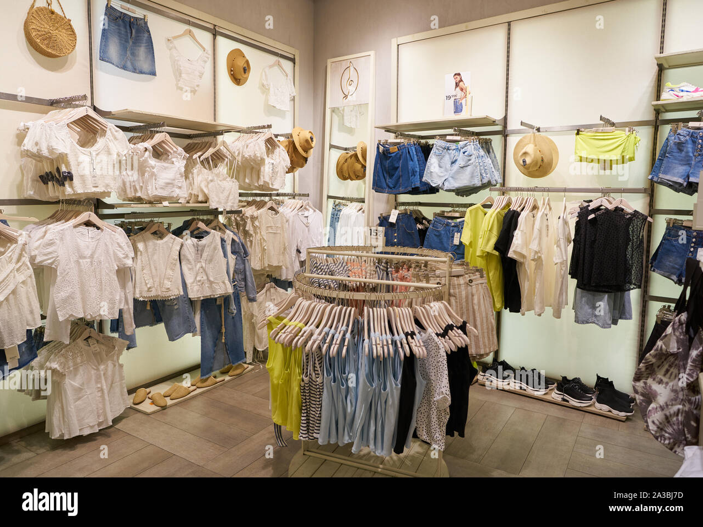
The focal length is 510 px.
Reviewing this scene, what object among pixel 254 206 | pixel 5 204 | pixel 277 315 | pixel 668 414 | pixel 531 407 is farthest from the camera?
pixel 254 206

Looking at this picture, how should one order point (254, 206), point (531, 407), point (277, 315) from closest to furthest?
point (277, 315)
point (531, 407)
point (254, 206)

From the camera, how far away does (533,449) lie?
3.25 meters

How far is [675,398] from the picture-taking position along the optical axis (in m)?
2.19

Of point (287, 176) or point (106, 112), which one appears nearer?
point (106, 112)

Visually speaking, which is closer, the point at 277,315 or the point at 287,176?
the point at 277,315

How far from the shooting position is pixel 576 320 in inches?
154

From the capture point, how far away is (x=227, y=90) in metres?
4.67

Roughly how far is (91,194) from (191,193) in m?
0.91

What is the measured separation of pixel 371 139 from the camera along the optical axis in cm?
530

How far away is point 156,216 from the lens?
3855 millimetres

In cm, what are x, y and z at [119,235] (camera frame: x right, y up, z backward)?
(-149, 18, -328)

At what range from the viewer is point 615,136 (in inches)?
147

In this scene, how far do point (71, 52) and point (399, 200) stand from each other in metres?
3.08

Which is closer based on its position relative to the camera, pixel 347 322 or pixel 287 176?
pixel 347 322

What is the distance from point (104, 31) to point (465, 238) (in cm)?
314

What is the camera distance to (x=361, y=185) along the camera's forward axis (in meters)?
5.48

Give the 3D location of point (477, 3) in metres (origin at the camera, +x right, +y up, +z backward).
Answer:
(1.14, 2.36, -4.61)

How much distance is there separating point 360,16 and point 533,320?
358 centimetres

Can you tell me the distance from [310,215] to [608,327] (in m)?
2.75

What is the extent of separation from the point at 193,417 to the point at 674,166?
12.4 ft

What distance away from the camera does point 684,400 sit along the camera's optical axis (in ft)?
7.01

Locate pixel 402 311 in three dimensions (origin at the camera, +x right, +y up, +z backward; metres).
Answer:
(0.25, -0.24, -2.46)
